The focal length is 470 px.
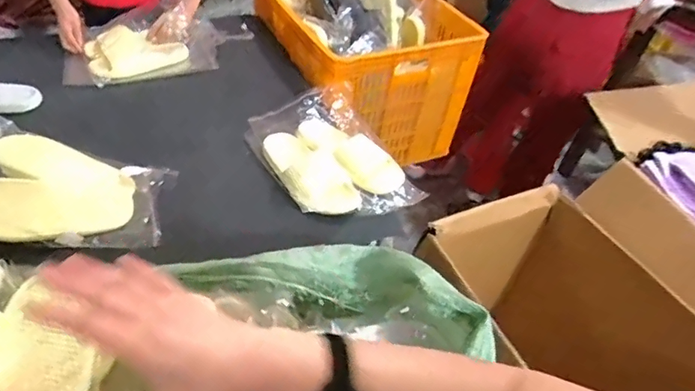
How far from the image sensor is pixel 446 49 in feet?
4.604

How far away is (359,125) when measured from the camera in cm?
114.8

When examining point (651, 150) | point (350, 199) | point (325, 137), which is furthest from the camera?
point (651, 150)

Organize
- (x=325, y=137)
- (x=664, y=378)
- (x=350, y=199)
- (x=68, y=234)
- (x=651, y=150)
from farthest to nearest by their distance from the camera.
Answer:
(x=651, y=150) > (x=664, y=378) > (x=325, y=137) > (x=350, y=199) > (x=68, y=234)

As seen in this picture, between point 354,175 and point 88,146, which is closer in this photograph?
point 354,175

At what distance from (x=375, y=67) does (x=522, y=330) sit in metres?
0.802

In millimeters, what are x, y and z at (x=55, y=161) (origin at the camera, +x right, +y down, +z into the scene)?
(-564, -66, 875)

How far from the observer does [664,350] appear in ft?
3.842

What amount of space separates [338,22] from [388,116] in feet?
1.049

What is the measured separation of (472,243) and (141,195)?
0.883 m

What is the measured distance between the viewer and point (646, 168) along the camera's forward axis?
140.8 centimetres

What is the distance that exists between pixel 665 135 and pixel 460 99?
64.5 centimetres

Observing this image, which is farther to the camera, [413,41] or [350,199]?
[413,41]

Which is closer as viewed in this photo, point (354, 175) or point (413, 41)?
point (354, 175)

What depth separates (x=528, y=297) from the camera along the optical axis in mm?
1261

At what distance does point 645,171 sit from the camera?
4.623 feet

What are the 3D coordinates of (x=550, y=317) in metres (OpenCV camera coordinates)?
(0.520, 0.317, 1.270)

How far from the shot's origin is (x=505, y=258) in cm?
135.1

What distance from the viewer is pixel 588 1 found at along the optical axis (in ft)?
5.409

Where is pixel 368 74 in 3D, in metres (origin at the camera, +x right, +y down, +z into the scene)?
(0.054, -0.321, 1.274)

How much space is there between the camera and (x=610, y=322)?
1198 millimetres

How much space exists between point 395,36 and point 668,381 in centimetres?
118.0

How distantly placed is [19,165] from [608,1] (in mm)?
1691
